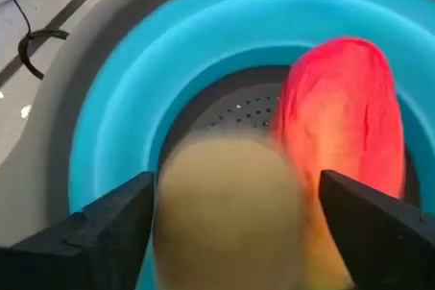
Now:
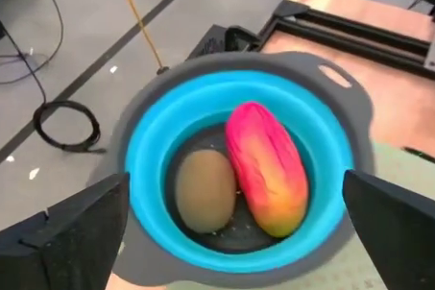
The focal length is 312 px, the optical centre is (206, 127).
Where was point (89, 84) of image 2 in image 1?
[81, 12]
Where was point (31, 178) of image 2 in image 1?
[23, 116]
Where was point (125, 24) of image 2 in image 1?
out of view
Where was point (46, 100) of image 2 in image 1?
[31, 29]
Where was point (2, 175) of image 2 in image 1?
out of view
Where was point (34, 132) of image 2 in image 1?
[22, 65]
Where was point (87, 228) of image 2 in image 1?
on the gripper
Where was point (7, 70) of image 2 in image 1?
out of view
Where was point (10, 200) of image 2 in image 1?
[2, 139]
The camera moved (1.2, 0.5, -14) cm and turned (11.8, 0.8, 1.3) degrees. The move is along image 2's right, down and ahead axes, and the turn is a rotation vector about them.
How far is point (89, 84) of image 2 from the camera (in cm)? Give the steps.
In image 1: (81, 12)
Lens distortion: small
With the camera's turn undone = (81, 12) rotated by (-11.8, -0.8, -1.3) degrees = (81, 83)
Parallax in x = 81 - 89 = -8 px, too small to triangulate
Depth by eye ≈ 176.4 cm
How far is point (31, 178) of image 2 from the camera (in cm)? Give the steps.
In image 1: (23, 116)
Lens distortion: small
With the camera's turn undone = (23, 116) rotated by (-11.8, -0.8, -1.3) degrees = (15, 185)
Parallax in x = 15 - 31 = -16 px
Pixels from centre = 15 - 206 = -191 px
Depth = (focal length * move right - pixels from centre * move ahead) / parallax = (312 * 1.2 - (-191) * (-14)) / (-16) = (374.4 - 2674) / (-16) = -2299.6 / (-16) = 143.7 cm
